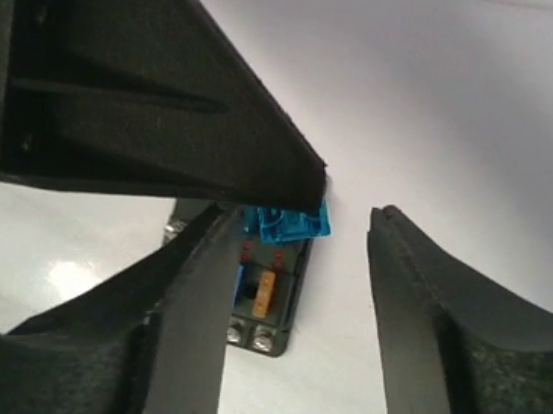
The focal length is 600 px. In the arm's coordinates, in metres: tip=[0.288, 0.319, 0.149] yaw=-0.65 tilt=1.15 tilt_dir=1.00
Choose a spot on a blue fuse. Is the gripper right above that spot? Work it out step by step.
Blue fuse: at (282, 225)
Where the gripper would land: (348, 258)
Error right in the picture ≈ -0.024 m
Error up in the picture ≈ 0.012 m
Picture right, in the arm's axes = (cos(yaw), sin(yaw)) = (cos(-0.65), sin(-0.65)) = (0.796, -0.605)
Picture up, in the arm's axes = (-sin(yaw), cos(yaw)) = (0.605, 0.796)
Move = error right × picture right + error up × picture up = -0.024 × (0.796, -0.605) + 0.012 × (0.605, 0.796) = (-0.012, 0.024) m
Goal = tip + move = (0.288, 0.319) + (-0.012, 0.024) = (0.276, 0.343) m
Length of the move = √((-0.012)² + 0.024²) = 0.027 m
Lined up (within 0.02 m)? 0.027 ≥ 0.02, so no
